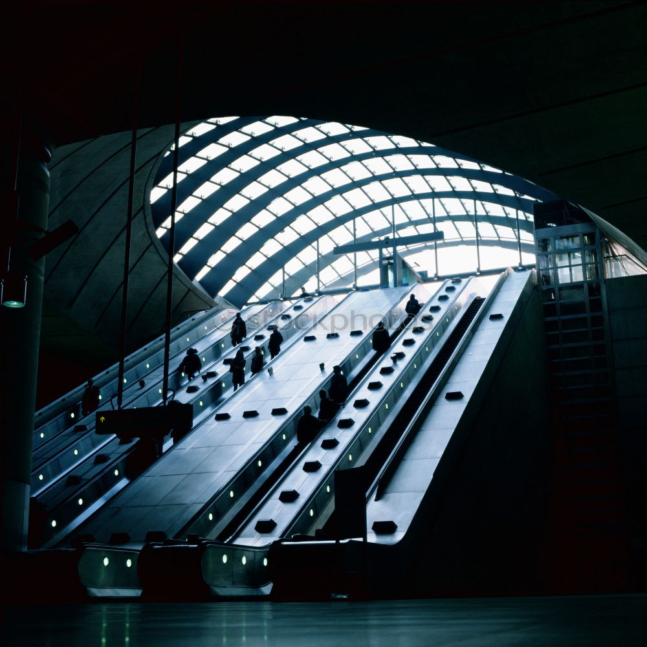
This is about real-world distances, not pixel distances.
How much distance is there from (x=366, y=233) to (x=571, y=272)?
20.9m

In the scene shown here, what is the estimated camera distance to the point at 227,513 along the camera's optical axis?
14461 mm

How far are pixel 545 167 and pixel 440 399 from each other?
6015mm

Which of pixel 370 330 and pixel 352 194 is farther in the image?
pixel 352 194

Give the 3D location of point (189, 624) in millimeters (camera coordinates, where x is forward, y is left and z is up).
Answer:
(3723, 661, -1484)

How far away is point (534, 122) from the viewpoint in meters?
11.3

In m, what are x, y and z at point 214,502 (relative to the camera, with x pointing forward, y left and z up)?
(14.30, 2.06, -3.38)

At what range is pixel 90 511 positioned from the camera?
49.7 ft

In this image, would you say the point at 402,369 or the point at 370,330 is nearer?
the point at 402,369

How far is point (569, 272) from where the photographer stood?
2798 centimetres

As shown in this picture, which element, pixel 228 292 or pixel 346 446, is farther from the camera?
pixel 228 292

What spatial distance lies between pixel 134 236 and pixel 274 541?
2170 cm

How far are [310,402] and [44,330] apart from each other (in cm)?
1608

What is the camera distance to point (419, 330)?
23078mm

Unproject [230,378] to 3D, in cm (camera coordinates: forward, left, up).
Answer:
(2331, 286, -169)

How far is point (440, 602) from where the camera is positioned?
7062 millimetres

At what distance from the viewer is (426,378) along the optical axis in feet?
64.4

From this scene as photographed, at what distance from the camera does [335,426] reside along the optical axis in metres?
17.0

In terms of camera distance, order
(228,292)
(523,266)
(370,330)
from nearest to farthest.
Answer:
(370,330) < (523,266) < (228,292)

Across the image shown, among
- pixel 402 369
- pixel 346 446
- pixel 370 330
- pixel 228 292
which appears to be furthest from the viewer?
pixel 228 292

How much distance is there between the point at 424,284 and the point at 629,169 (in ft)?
61.2

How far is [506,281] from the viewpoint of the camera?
27.0 m

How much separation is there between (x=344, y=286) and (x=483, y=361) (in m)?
30.6
